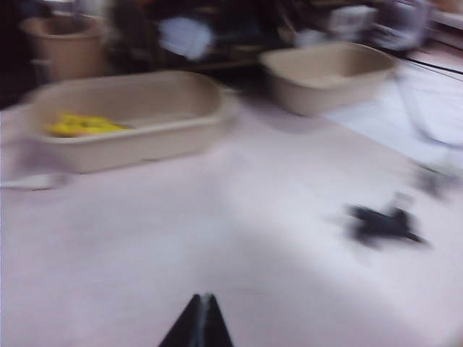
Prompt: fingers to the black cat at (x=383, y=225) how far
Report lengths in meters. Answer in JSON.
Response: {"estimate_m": 0.205}

